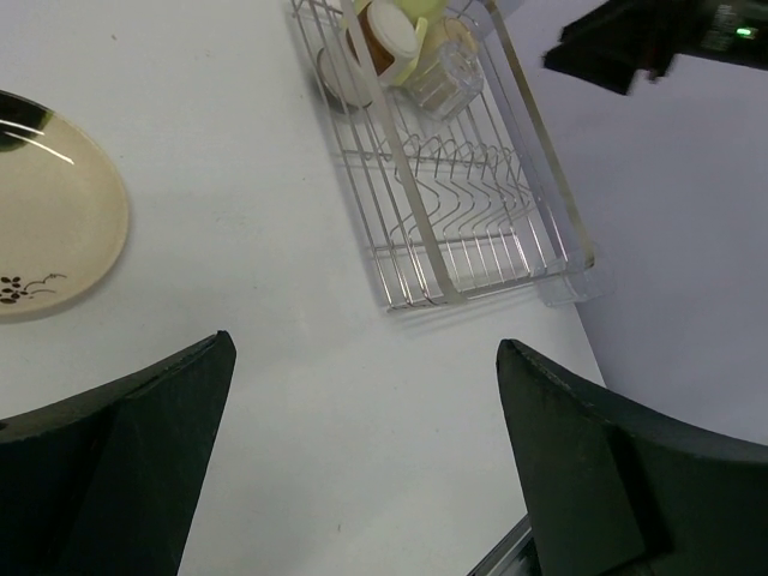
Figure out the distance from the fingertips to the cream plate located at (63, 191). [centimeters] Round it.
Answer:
29cm.
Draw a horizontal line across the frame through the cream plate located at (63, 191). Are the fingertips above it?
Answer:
No.
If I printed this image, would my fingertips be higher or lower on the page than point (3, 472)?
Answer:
Higher.
